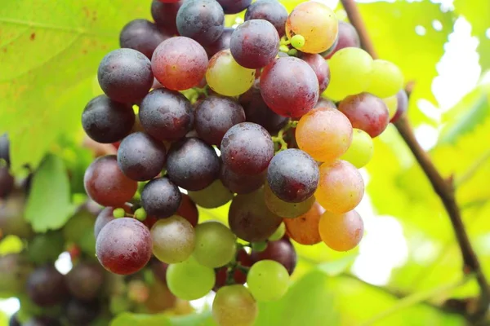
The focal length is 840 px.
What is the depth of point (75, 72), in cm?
33.8
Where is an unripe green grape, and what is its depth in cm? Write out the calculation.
Position in the image: (189, 279)
Edges: (167, 278), (214, 281)
Apparent span = sqrt((214 - 167)^2 + (281 - 278)^2) = 47 px
Real span ≈ 1.7 cm
Distance = focal length * real span / apparent span = 840 * 1.7 / 47 = 30.4 cm
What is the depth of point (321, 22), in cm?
27.1
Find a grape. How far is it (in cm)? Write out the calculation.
Position in the image: (289, 86)
Edges: (272, 62), (307, 112)
Apparent span = sqrt((307 - 272)^2 + (112 - 62)^2) = 61 px
Real span ≈ 1.9 cm
Distance = focal length * real span / apparent span = 840 * 1.9 / 61 = 26.2 cm
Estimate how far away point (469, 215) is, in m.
0.487
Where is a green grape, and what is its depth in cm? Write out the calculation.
Position in the image: (349, 72)
Edges: (334, 99), (362, 50)
Apparent span = sqrt((362 - 334)^2 + (99 - 50)^2) = 56 px
Real span ≈ 1.9 cm
Distance = focal length * real span / apparent span = 840 * 1.9 / 56 = 28.5 cm
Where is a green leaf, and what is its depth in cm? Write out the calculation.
Position in the image: (49, 196)
Edges: (44, 231), (54, 156)
Apparent span = sqrt((54 - 44)^2 + (231 - 156)^2) = 76 px
Real span ≈ 3.5 cm
Distance = focal length * real span / apparent span = 840 * 3.5 / 76 = 38.7 cm
